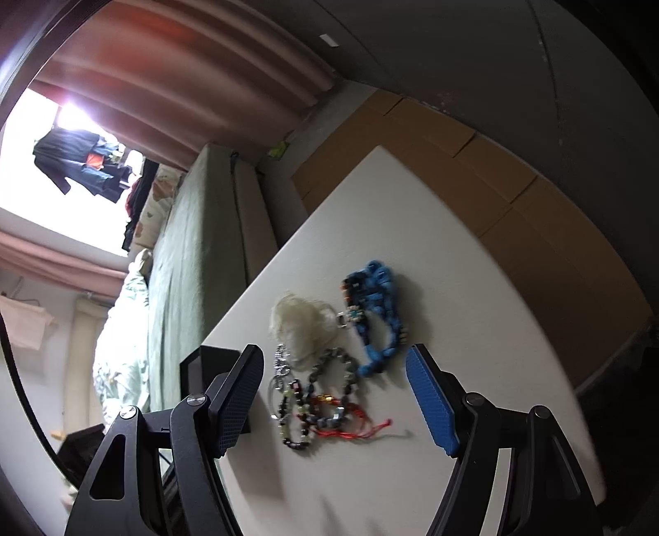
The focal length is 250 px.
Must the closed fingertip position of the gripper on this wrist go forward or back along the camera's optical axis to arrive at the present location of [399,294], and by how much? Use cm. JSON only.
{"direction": "forward", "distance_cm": 6.2}

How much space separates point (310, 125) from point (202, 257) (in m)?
1.183

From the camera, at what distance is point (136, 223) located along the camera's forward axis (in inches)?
61.21

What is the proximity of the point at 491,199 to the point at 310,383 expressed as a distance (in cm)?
65.3

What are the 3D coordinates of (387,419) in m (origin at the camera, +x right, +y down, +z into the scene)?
(0.041, 0.103, 0.169)

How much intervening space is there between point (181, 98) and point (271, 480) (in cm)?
165.7

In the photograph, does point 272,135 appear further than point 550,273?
Yes

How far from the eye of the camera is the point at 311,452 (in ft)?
0.677

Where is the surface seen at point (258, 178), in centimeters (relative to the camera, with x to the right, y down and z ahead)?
(-48.8, -67.9, 149.6)

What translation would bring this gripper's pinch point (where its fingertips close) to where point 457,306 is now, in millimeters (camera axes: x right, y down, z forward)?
(82, -21, 27)

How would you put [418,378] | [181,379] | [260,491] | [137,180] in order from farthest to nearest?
[137,180] > [181,379] > [260,491] > [418,378]

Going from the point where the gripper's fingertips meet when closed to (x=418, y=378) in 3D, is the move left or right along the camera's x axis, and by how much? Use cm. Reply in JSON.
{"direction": "right", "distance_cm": 3.4}

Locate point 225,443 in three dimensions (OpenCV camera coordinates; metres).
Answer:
(-0.036, 0.053, 0.066)

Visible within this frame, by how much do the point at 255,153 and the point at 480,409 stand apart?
175.3 cm

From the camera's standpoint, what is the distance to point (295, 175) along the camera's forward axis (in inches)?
50.24

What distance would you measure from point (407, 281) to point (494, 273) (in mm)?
67

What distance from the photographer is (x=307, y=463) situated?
8.06 inches

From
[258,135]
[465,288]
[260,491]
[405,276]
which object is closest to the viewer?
[465,288]

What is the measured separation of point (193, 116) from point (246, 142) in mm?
400

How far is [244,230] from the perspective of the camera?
2.901 feet

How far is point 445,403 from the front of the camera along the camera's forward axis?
0.072m

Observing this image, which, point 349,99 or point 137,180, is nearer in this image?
point 349,99

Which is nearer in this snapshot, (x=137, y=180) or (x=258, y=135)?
(x=258, y=135)

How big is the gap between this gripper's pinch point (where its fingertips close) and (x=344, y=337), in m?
0.091

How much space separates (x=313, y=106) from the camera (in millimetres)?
1361

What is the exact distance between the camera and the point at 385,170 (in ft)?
0.749

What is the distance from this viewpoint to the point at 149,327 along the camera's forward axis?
1.061 meters
